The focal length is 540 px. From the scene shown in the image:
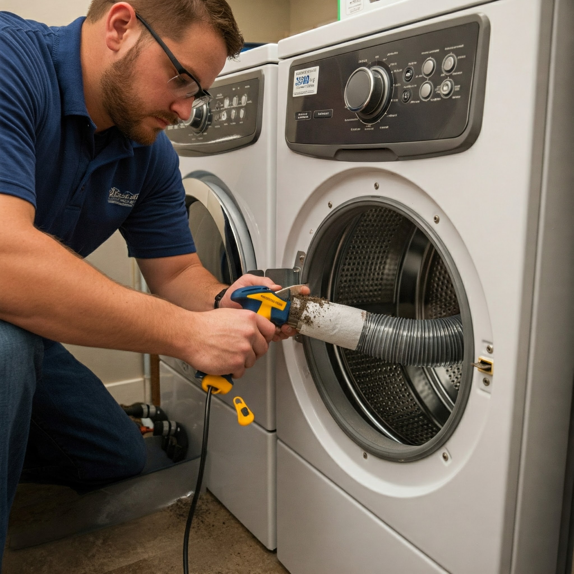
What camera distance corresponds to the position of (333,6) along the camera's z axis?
1721 millimetres

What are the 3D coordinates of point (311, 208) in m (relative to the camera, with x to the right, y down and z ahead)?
(0.04, -0.13, 0.91)

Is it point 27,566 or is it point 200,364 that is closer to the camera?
point 200,364

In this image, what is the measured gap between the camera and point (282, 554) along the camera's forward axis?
1.09 metres

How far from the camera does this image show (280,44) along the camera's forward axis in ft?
3.11

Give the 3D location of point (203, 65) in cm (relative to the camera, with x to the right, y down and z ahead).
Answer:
(-13, -34, 84)

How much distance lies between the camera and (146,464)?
1322mm

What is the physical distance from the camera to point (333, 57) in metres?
0.82

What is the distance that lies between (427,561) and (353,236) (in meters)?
0.52

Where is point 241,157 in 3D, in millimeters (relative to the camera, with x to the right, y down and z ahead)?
(-91, -255, 1069)

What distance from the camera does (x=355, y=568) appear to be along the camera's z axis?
0.89m

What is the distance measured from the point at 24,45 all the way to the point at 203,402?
0.86m

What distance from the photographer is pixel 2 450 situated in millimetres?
755

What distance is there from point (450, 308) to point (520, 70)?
1.58 feet

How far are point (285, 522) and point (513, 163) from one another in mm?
807

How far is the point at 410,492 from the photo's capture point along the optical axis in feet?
2.53

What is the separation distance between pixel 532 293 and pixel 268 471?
686 mm

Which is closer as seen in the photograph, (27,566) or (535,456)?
(535,456)

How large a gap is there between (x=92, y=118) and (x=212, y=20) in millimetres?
272

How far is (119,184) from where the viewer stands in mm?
1020

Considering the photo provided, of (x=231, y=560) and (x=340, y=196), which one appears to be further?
(x=231, y=560)

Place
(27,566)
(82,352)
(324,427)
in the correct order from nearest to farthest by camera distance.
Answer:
1. (324,427)
2. (27,566)
3. (82,352)

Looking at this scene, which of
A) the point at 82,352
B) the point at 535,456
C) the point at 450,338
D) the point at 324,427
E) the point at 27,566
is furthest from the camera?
the point at 82,352
